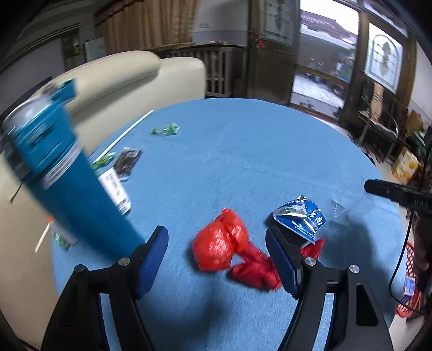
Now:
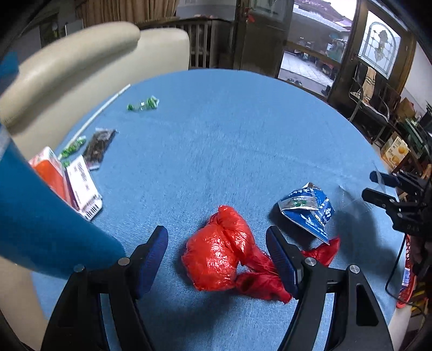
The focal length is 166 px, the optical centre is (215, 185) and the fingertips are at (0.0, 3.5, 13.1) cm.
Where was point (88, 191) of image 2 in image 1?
[119, 196]
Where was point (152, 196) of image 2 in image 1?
[170, 203]
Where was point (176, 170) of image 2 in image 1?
[191, 184]
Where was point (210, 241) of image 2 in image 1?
[213, 231]
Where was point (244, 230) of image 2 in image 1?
[239, 225]
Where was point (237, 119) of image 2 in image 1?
[245, 144]
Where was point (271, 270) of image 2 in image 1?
[263, 262]
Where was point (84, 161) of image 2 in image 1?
[115, 172]
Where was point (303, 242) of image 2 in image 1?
[296, 243]
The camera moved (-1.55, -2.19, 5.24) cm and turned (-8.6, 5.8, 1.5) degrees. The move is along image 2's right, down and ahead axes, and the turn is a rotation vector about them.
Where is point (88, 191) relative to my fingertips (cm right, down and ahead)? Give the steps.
Same point in image 1: (119, 196)
Lens distortion: noticeable, but triangulation still works here
Corrected for the turn = (119, 196) rotated by (8.6, -5.8, -1.5) degrees = (95, 174)
Shift in y = 174 - 191 = -17 px
Pixels from centre = 174 - 185 = -11 px
Depth = (focal length · move down - pixels from centre · move ahead) / shift = (166 · (-2.19) - (-11) · 5.24) / (-17) = (-363.54 - (-57.64)) / (-17) = -305.9 / (-17) = 18.0 cm
Right of the camera ≈ -17.5 cm
Down from the camera ≈ 0.8 cm
From the fingertips = (right, down, depth) - fingertips = (-17.5, 0.8, 18.0) - (0.0, 3.5, 13.1) = (-17.5, -2.7, 4.9) cm
Is that point where the fingertips would close? no
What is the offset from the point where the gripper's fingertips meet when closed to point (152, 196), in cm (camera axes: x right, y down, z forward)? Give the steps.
Same point in image 1: (170, 203)
Lens distortion: small
Corrected for the turn = (170, 203) rotated by (8.6, -5.8, -1.5) degrees = (152, 180)
Shift in y = 180 - 196 = -16 px
Pixels from centre = 180 - 185 = -5 px
Depth = (focal length · move down - pixels from centre · move ahead) / shift = (166 · (-2.19) - (-5) · 5.24) / (-16) = (-363.54 - (-26.2)) / (-16) = -337.34 / (-16) = 21.1 cm
Right of the camera ≈ -8.5 cm
Down from the camera ≈ 1.5 cm
From the fingertips = (right, down, depth) - fingertips = (-8.5, 1.5, 21.1) - (0.0, 3.5, 13.1) = (-8.5, -2.0, 8.0) cm
Is that point where the fingertips would close? no
